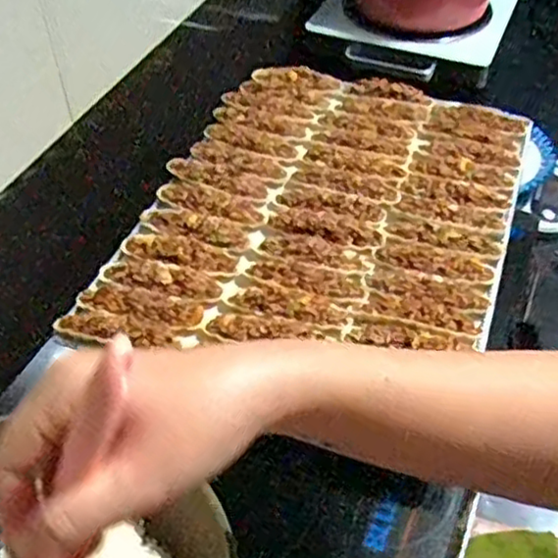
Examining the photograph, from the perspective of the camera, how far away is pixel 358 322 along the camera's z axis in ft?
1.81

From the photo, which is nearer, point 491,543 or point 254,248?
point 491,543

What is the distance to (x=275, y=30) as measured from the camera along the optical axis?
42.84 inches

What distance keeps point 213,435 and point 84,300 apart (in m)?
0.34

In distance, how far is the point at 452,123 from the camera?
74.8 cm

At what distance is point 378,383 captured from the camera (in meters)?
0.30

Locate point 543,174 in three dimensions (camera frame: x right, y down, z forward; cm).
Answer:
(30.7, -12.1, 80.2)

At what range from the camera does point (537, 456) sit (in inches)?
12.57

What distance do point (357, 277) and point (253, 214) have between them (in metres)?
0.12

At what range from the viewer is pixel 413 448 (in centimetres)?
31.1

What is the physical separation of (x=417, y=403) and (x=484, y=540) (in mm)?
293

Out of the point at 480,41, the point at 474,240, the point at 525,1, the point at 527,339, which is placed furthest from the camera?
the point at 525,1

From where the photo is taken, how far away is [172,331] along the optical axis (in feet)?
1.78

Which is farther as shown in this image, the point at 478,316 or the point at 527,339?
the point at 527,339

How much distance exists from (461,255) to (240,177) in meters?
0.22

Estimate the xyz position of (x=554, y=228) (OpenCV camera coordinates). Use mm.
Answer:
(325, -59, 814)

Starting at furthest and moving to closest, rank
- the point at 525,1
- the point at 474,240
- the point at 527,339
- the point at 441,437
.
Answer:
1. the point at 525,1
2. the point at 527,339
3. the point at 474,240
4. the point at 441,437

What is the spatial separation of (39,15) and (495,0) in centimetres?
98.3

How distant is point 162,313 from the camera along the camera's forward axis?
0.55 m

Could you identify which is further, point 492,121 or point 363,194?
point 492,121

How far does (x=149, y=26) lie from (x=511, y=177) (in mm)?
847

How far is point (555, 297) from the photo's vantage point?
731 millimetres

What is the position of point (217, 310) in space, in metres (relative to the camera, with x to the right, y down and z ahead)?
(-0.050, 0.026, 0.570)
